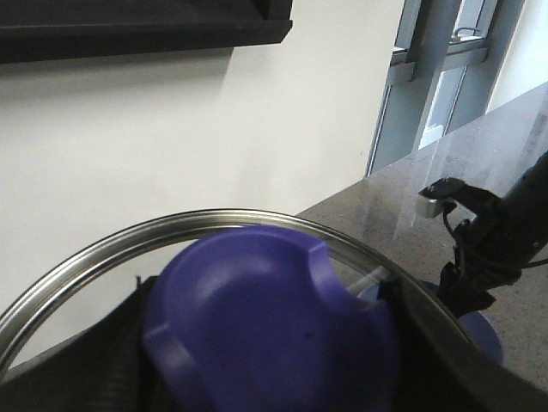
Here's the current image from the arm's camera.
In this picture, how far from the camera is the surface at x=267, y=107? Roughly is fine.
The depth is 55 cm.
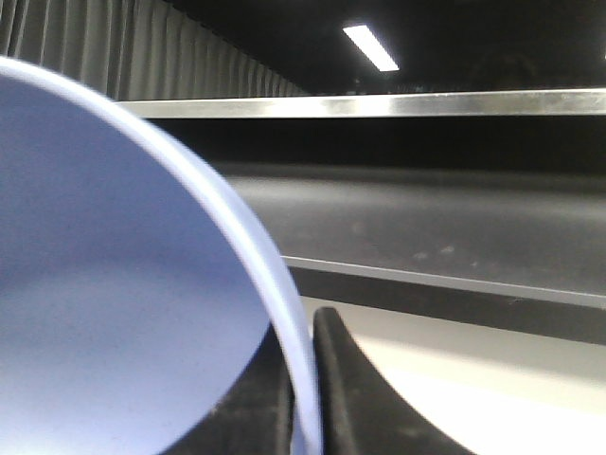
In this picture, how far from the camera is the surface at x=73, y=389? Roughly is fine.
The depth is 15 cm.
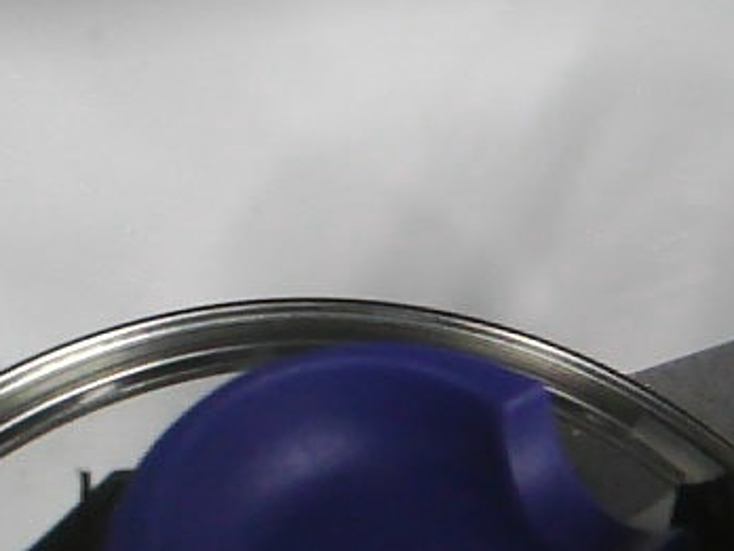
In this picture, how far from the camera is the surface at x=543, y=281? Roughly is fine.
The depth is 48 cm.
